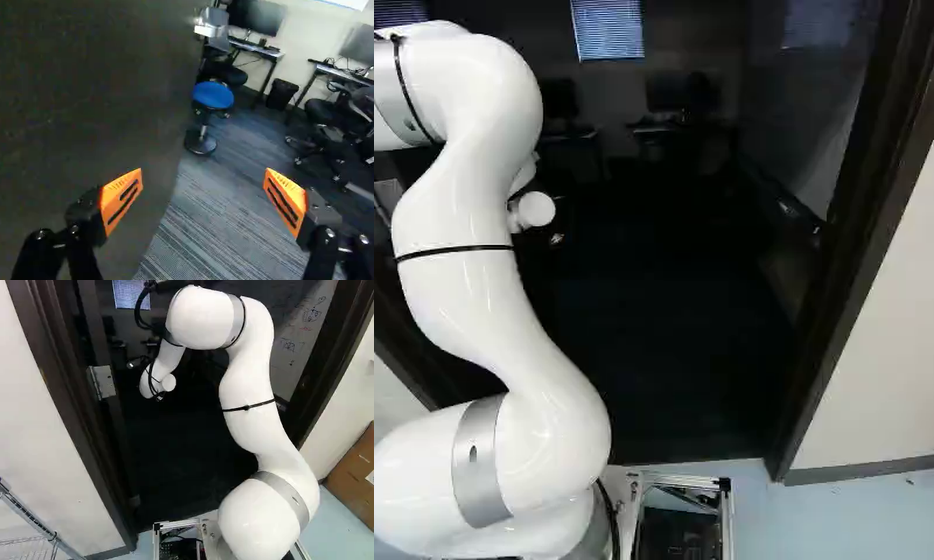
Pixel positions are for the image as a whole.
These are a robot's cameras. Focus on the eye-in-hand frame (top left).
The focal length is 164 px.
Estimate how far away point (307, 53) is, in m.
2.22
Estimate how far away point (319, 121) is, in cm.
142.6
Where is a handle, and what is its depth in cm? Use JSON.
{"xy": [209, 30], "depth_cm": 42.1}
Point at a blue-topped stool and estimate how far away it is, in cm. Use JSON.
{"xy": [213, 94], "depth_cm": 120.2}
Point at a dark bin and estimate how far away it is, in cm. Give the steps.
Pixel: (282, 93)
Edge pixels: (270, 91), (290, 99)
Apparent size = √((290 - 270)² + (99 - 91)²) = 22 px
Physical size ≈ 31.0 cm
Depth = focal length · physical size / apparent size = 164 · 31.0 / 22 = 231.1 cm
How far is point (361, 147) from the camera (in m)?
2.09
